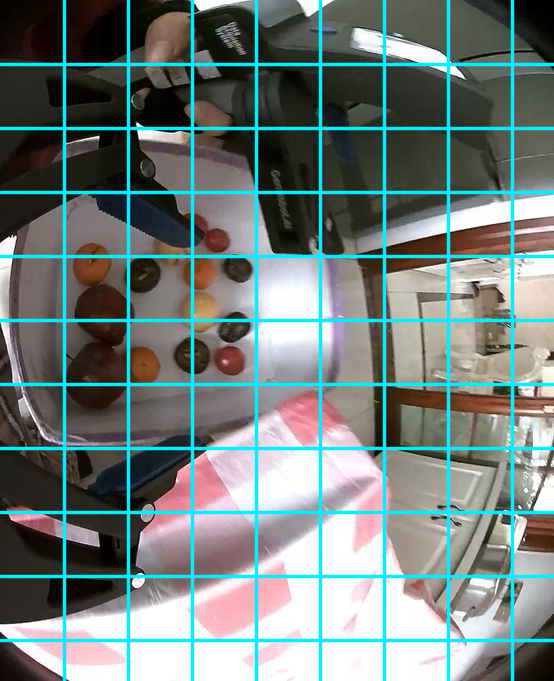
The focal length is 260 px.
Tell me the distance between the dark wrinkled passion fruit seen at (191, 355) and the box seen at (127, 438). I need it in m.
Looks like 0.139 meters.

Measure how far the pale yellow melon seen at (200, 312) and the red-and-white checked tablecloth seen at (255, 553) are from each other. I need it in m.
About 0.244 meters.

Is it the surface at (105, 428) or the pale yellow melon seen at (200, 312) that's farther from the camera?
It's the pale yellow melon seen at (200, 312).

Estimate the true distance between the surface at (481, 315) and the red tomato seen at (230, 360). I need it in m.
Approximately 4.564 meters.

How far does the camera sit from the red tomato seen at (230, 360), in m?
I'd say 0.315 meters.

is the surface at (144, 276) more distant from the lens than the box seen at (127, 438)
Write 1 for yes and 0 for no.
1

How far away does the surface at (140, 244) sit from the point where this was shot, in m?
It's about 0.274 meters away.

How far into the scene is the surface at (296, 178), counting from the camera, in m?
0.090 meters or so.

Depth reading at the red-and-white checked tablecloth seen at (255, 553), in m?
I'd estimate 0.103 meters.

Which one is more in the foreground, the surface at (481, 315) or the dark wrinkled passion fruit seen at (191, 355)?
It's the dark wrinkled passion fruit seen at (191, 355).

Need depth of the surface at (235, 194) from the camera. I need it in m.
It's 0.290 meters away.

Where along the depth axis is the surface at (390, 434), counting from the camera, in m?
I'd estimate 1.355 meters.

